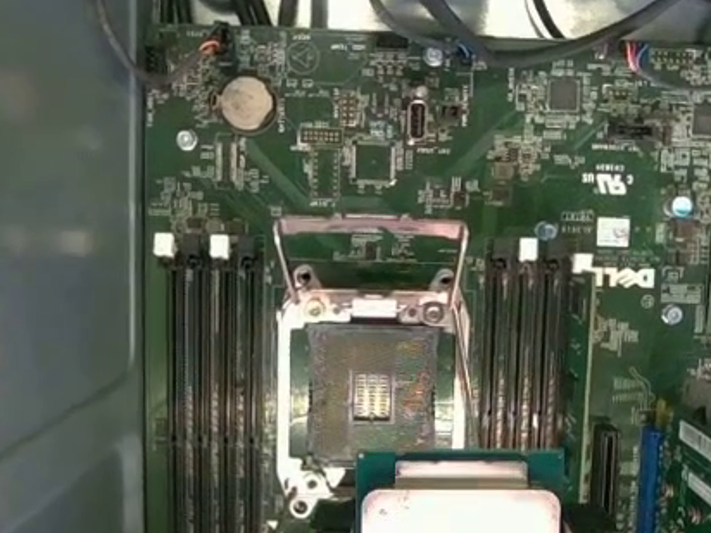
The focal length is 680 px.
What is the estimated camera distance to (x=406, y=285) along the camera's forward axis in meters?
0.275

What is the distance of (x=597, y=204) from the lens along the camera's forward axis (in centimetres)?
26.7

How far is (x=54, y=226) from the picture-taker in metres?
0.212

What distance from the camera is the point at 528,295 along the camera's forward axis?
268 mm

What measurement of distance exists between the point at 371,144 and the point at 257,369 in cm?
10.1

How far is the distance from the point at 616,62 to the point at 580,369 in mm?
123

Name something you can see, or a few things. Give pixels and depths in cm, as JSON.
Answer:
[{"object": "open socket", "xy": [373, 392], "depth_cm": 27.5}]

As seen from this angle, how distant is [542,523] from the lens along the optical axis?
0.446ft

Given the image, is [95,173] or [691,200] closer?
[95,173]

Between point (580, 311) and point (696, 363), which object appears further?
point (696, 363)

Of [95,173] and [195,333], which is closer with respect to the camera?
[95,173]

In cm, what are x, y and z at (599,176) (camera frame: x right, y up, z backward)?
(9.8, 3.6, -26.6)

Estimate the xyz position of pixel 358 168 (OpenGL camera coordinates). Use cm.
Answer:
(0.1, 3.9, -27.2)

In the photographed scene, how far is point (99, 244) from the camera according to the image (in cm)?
24.5

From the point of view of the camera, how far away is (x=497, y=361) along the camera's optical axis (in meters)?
0.272

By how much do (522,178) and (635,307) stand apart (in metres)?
0.071

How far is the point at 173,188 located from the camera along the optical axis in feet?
0.908

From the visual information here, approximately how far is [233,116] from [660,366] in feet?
0.651
